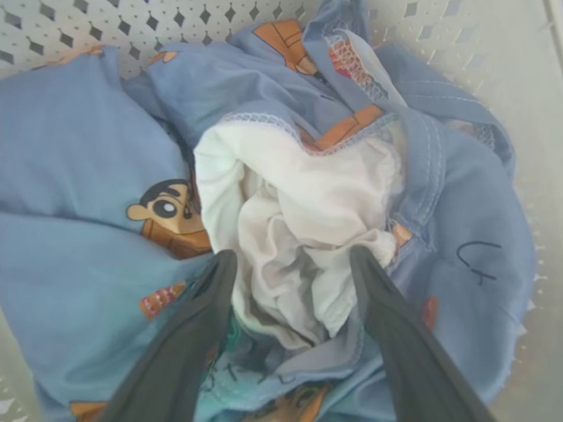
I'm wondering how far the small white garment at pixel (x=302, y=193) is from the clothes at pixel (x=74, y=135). 85 mm
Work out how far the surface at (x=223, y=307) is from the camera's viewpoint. 85 mm
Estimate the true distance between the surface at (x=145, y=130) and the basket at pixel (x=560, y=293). 174 mm
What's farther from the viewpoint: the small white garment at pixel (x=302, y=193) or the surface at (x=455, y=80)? the surface at (x=455, y=80)
